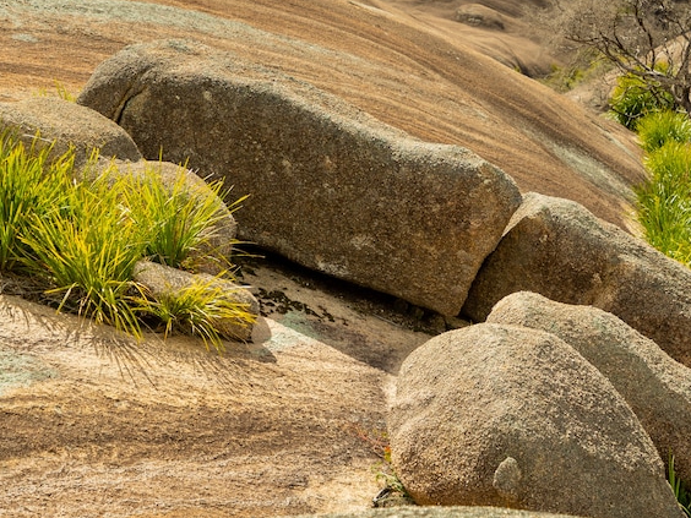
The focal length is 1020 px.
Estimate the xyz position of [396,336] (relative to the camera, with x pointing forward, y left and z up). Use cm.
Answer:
(705, -35, -53)

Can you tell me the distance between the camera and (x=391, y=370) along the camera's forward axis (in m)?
6.40

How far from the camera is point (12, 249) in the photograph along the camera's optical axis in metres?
5.70

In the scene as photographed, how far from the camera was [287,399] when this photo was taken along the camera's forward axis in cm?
547

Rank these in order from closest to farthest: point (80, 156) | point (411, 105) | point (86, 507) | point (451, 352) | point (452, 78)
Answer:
1. point (86, 507)
2. point (451, 352)
3. point (80, 156)
4. point (411, 105)
5. point (452, 78)

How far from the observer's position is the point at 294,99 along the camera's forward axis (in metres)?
7.20

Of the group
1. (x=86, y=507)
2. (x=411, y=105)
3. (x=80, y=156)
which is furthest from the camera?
(x=411, y=105)

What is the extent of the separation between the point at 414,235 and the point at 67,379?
2.90m

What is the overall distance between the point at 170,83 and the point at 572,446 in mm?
4234

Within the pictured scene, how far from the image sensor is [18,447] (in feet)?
14.2

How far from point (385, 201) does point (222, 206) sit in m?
1.16

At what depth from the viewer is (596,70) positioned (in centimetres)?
2431

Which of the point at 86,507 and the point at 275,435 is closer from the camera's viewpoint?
the point at 86,507

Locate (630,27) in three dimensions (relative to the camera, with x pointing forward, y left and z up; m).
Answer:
(18.37, -5.19, 4.22)

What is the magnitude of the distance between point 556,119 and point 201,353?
36.1 feet

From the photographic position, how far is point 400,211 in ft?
23.1

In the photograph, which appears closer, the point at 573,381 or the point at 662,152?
the point at 573,381

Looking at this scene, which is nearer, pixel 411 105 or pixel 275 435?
pixel 275 435

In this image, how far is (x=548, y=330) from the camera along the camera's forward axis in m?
5.56

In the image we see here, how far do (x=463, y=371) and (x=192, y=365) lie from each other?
1.53 meters

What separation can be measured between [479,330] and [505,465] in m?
0.92

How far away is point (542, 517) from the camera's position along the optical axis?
3.01 meters

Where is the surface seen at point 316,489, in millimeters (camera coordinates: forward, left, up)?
(4734, 130, -1058)
